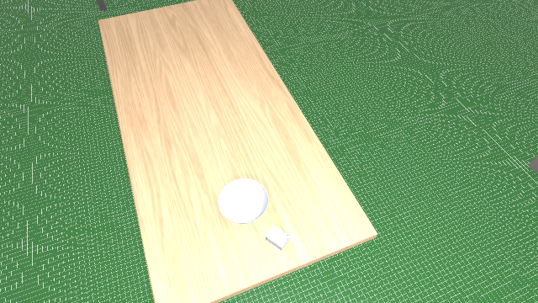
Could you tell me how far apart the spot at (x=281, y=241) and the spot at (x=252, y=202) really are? approximately 14.0 cm
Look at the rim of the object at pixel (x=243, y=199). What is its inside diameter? approximately 13.2 cm
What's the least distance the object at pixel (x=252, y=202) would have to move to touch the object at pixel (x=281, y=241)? approximately 4.0 cm
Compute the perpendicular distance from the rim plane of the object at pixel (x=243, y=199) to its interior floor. approximately 2.8 cm
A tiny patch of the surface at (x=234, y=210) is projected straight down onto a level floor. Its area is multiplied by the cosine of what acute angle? approximately 0°
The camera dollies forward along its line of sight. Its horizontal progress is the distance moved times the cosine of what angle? approximately 53°
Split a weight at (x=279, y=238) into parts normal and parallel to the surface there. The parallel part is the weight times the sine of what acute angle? approximately 1°
